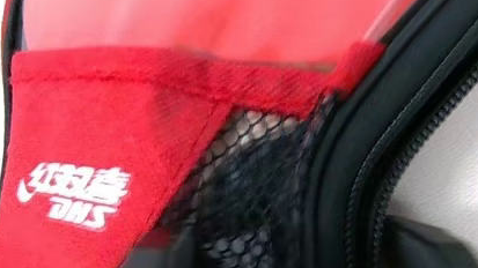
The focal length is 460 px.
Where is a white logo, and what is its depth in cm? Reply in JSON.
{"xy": [86, 194], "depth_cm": 10.2}
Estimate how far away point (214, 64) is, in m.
0.106
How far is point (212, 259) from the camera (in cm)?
8.9
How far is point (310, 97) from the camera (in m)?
0.083
